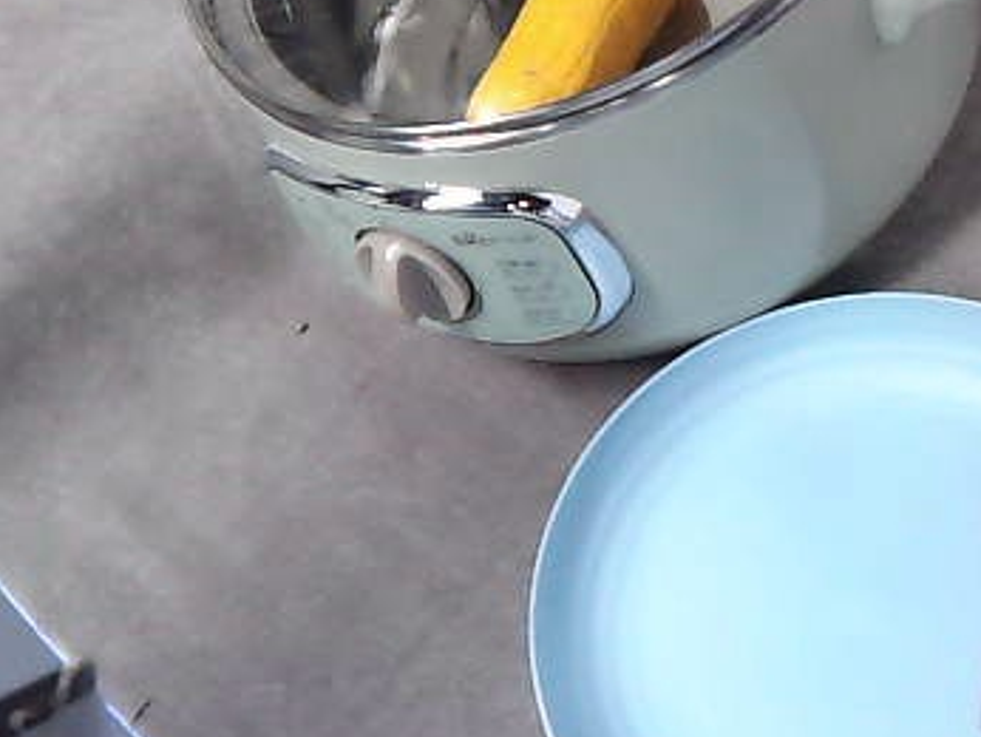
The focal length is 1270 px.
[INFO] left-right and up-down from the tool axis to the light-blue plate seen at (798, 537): right by 0.076 m, down by 0.099 m
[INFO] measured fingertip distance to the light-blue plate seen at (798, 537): 0.278 m
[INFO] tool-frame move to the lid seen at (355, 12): left by 0.073 m, up by 0.052 m, forward by 0.378 m
